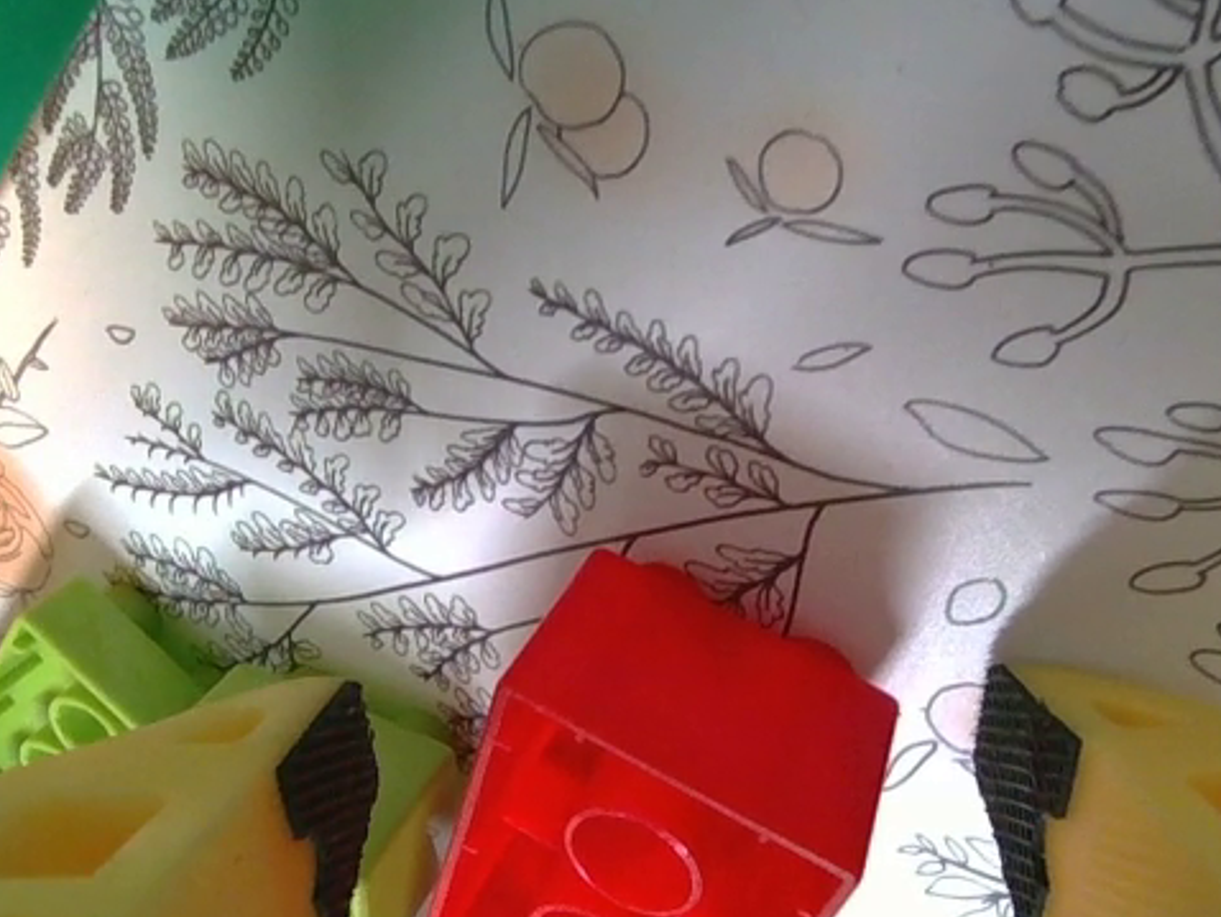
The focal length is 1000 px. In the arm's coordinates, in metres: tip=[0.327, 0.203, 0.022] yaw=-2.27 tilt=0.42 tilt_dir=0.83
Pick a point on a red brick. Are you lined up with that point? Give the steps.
Red brick: pixel (683, 708)
Spot straight below the gripper: (676, 716)
Gap right in the picture ≈ 0.003 m
Gap up in the picture ≈ 0.007 m
Picture right, in the arm's axes = (cos(yaw), sin(yaw)) = (cos(-2.27), sin(-2.27)) = (-0.644, -0.765)
Picture up, in the arm's axes = (-sin(yaw), cos(yaw)) = (0.765, -0.644)
Move = gap right * picture right + gap up * picture up = 0.003 * (-0.644, -0.765) + 0.007 * (0.765, -0.644) = (0.003, -0.007) m
Goal = tip + move = (0.327, 0.203) + (0.003, -0.007) = (0.330, 0.196) m
Distance to move = sqrt(0.003^2 + (-0.007)^2) = 0.008 m
Lined up (within 0.02 m)? 0.008 < 0.02, so yes
